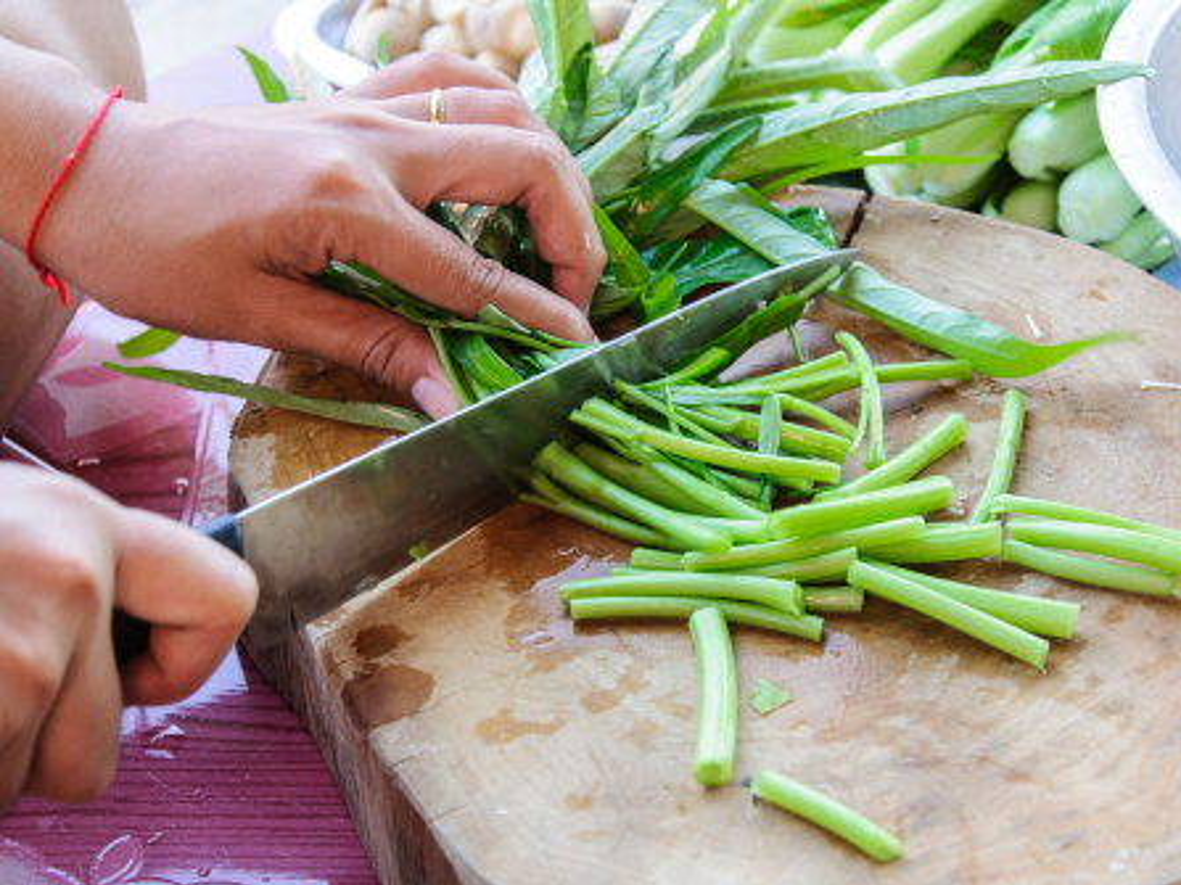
1. Can you tell how far the vegetable leaf near (907, 114) is from the camera, in cm? Answer in a sentence.
It's 68.4 cm away.
2. Can you tell how far the knife is from the camera, in cm? Answer in a sentence.
It's 58.3 cm away.
3. Can you tell how far the red wristband is from the camera, in cm? Answer in a sentence.
It's 59.4 cm away.
4. What's the biggest dimension of the red wristband, in cm? Tell me briefly.
Best guess, 6.3 cm.
5. Measure how far the red wristband near (51, 194) and the knife near (450, 471) are from each other. [cm] Tell me briefly.
Roughly 14.5 cm in a straight line.
